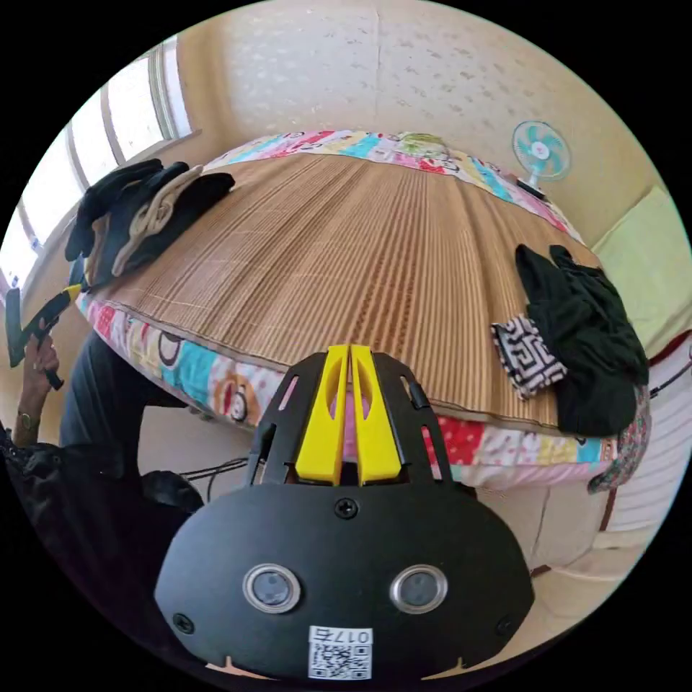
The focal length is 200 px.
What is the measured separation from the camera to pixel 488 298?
25.1cm

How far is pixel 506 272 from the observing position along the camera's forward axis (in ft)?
0.930

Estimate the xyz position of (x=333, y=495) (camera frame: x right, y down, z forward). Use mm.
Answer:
(-4, 39, 47)

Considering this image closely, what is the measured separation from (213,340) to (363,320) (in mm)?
188

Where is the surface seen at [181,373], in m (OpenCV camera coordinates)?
(-0.225, 0.027, 0.220)

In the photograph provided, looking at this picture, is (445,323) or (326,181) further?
(326,181)

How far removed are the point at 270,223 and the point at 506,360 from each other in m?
0.446

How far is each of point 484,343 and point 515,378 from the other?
62mm

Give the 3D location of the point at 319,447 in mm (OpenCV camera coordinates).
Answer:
(-10, 33, 66)

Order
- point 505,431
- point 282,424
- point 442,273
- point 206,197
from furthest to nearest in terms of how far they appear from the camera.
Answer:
1. point 206,197
2. point 442,273
3. point 505,431
4. point 282,424

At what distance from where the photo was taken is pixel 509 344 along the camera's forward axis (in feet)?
0.692

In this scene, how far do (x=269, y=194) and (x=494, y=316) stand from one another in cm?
54.2

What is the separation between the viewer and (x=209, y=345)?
0.716ft

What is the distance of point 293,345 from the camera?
0.219 metres

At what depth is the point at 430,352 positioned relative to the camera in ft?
0.705

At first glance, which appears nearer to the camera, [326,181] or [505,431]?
[505,431]

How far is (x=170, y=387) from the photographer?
0.783 feet

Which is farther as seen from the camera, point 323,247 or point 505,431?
point 323,247

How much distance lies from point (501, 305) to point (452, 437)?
8.44 inches

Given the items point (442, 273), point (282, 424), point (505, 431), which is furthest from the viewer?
point (442, 273)

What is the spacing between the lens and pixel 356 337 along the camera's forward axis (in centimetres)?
22.4

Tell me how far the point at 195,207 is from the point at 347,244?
42.8cm

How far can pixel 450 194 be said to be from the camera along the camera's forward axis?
41.1 cm
